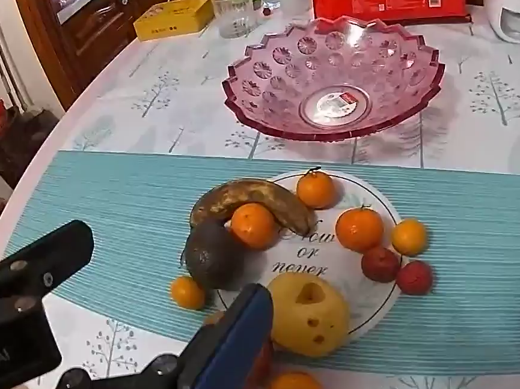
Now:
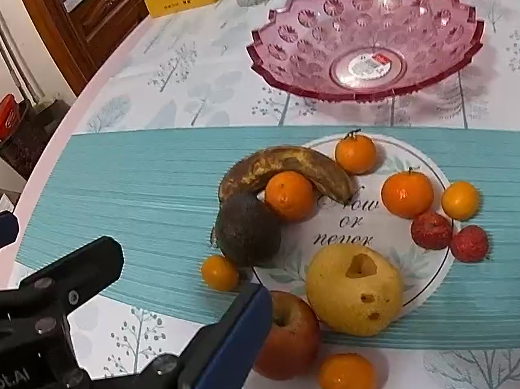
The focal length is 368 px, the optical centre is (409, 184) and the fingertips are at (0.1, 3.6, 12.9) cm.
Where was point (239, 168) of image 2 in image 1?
[209, 197]
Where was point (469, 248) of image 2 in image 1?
[414, 281]
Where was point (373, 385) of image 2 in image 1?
out of view
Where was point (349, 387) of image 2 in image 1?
out of view
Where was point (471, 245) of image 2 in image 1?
[415, 279]
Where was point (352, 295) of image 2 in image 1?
[300, 319]
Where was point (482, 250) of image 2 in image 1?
[426, 284]
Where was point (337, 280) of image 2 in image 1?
[288, 305]
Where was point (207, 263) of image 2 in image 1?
[176, 282]
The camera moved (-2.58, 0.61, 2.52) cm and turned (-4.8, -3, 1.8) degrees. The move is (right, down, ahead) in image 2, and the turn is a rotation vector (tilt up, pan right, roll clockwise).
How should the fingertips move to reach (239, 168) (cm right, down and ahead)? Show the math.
In image 1: (209, 197)
Lens distortion: too large to triangulate
Depth ~ 33.0 cm
Right of the camera ~ -16.5 cm
Down from the camera ~ -1.5 cm
From the fingertips = (right, down, depth) - fingertips = (-16.5, -1.5, 33.0) - (0.1, 3.6, 12.9) = (-16.6, -5.1, 20.1) cm
Between the fingers? no
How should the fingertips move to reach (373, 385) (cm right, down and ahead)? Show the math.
In image 1: out of view, so can't triangulate
Depth ~ 23.1 cm
Right of the camera ~ -2.6 cm
Down from the camera ~ 14.2 cm
From the fingertips = (right, down, depth) - fingertips = (-2.6, 14.2, 23.1) - (0.1, 3.6, 12.9) = (-2.7, 10.6, 10.2) cm
Between the fingers? no
